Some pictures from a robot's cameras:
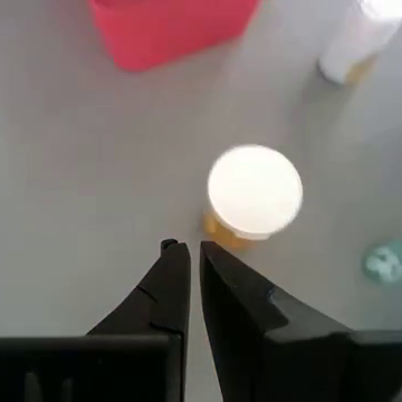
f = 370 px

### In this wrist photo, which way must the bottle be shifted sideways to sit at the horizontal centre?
left

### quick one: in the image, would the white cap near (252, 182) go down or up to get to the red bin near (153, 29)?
up

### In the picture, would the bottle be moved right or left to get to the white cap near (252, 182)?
left

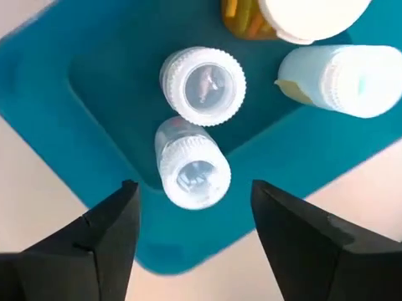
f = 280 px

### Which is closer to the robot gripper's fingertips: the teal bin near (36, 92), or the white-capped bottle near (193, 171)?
the white-capped bottle

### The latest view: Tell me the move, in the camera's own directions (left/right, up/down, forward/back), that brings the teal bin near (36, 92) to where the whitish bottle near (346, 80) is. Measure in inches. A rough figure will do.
5 inches to the right, then 0 inches up, then 0 inches back

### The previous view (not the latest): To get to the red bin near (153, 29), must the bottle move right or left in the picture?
left

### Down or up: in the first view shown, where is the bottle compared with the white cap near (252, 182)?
up

